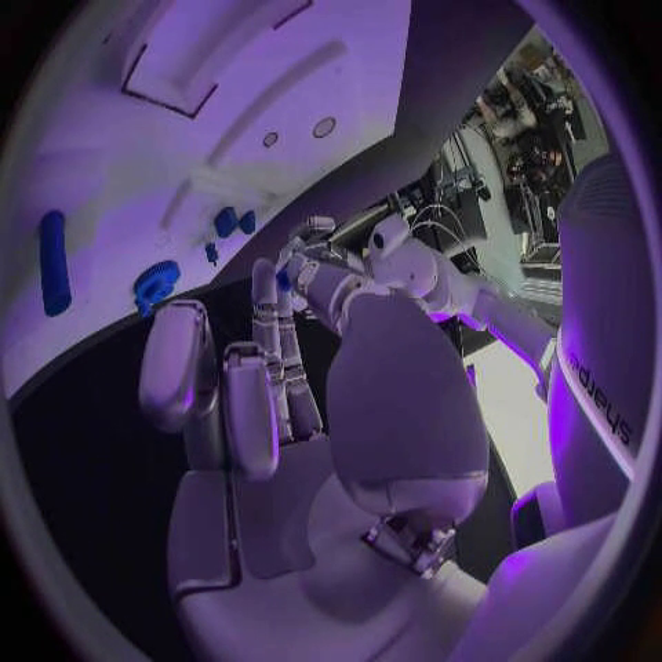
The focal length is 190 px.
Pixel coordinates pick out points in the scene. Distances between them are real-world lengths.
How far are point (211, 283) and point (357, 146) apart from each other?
0.336 metres

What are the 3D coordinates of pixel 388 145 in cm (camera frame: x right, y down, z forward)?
(9.2, -22.1, 21.4)

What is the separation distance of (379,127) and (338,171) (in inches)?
3.32

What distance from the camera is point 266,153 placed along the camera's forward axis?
11.9 cm

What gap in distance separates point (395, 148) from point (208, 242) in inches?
11.62

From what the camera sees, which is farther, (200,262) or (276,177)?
(200,262)

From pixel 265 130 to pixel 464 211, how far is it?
1549mm

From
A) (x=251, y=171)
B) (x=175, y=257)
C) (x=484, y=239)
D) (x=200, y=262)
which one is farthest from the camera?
(x=484, y=239)

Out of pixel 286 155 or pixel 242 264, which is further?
pixel 242 264

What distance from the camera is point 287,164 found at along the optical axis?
0.490 feet

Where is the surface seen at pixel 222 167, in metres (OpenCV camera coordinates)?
(-0.078, -0.098, 0.104)

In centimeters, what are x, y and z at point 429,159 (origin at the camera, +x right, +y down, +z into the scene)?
(25.1, -33.5, 33.5)

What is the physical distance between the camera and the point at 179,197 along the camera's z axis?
101 millimetres

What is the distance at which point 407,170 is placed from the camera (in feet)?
1.159

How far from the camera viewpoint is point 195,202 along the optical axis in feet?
0.381

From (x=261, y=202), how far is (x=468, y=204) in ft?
5.030

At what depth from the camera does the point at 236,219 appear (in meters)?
0.159

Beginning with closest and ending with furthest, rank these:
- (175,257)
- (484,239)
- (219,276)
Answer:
(175,257) < (219,276) < (484,239)

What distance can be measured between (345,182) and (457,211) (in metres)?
1.334

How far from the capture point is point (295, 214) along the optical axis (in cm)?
30.1

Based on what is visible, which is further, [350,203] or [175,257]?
[350,203]

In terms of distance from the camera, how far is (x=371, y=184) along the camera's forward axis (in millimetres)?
349

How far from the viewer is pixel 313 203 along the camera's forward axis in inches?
11.82
